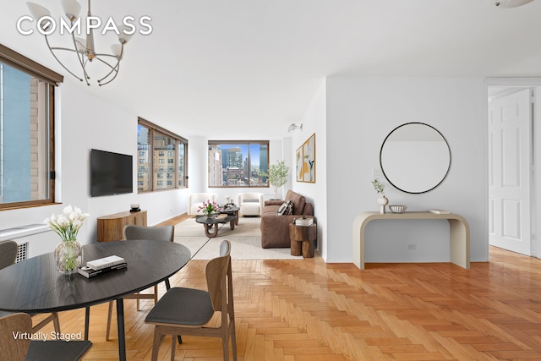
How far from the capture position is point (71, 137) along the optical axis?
401 cm

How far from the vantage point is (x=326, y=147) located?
3799 millimetres

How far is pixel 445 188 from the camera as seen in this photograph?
3.81 metres

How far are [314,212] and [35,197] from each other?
414 centimetres

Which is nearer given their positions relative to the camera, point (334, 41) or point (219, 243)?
point (334, 41)

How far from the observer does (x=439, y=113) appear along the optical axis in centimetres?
381

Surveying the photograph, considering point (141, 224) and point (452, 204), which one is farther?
point (141, 224)

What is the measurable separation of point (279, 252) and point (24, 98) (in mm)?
4060

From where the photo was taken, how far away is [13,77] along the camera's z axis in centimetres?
321

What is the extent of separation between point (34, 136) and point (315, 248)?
449cm

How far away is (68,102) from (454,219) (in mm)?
5726

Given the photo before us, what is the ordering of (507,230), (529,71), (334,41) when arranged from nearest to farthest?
(334,41) → (529,71) → (507,230)

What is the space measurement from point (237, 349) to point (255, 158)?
8387mm

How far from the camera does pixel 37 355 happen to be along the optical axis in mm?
1163

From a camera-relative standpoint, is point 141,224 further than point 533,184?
Yes

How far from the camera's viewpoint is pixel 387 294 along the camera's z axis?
278 cm

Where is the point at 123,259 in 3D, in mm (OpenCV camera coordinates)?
(-866, 469, 1577)

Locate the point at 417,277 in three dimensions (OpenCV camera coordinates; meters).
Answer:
(1.78, 1.18, 3.25)

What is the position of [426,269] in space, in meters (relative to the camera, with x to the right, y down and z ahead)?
(2.07, 1.18, 3.54)

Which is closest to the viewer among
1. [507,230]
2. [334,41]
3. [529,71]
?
[334,41]

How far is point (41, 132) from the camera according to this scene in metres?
3.65

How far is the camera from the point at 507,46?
9.73ft

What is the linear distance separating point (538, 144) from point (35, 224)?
23.1ft
